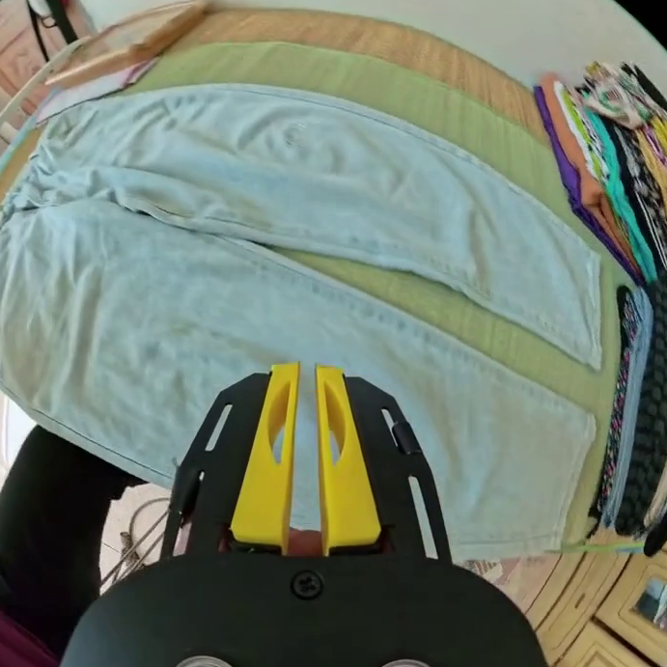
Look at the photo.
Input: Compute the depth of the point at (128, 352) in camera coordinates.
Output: 18.7 centimetres.
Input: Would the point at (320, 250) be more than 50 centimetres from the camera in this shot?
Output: No.
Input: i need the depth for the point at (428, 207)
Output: 26.2 centimetres.
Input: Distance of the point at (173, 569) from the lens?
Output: 3.5 centimetres.
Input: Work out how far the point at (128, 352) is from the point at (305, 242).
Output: 17.7 centimetres.
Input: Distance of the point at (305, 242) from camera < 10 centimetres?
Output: No.
